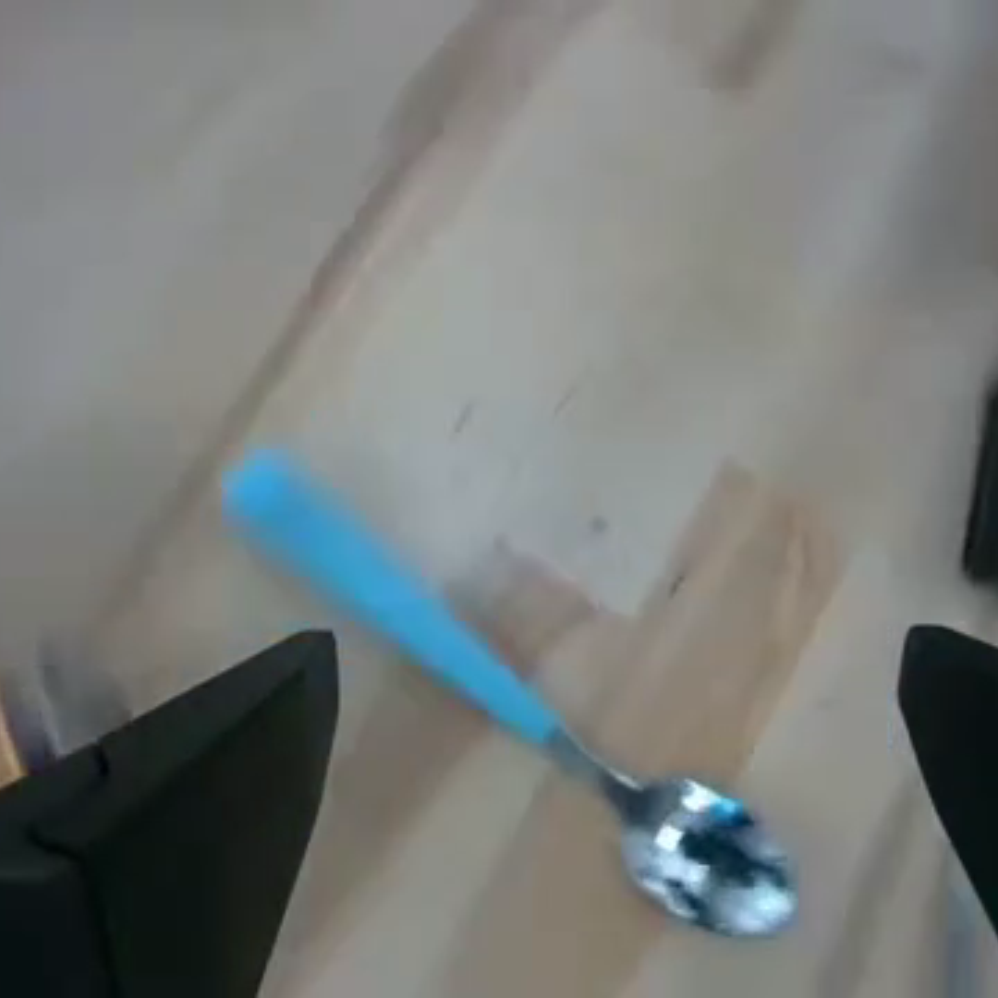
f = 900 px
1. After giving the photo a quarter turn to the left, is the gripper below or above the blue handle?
above
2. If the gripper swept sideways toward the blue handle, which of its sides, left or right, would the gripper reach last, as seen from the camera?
left
